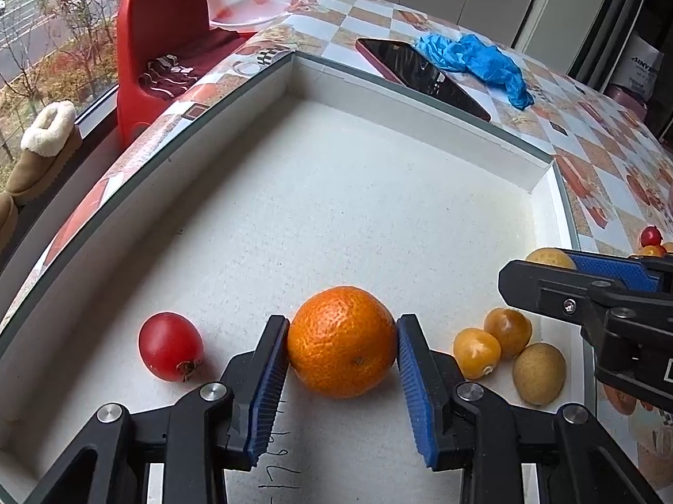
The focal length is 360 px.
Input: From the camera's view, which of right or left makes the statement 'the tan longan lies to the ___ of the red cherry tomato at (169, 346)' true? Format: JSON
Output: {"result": "right"}
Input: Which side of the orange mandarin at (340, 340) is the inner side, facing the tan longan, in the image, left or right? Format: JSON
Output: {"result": "right"}
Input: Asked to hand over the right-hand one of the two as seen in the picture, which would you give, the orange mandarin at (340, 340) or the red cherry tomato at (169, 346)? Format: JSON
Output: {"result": "the orange mandarin"}
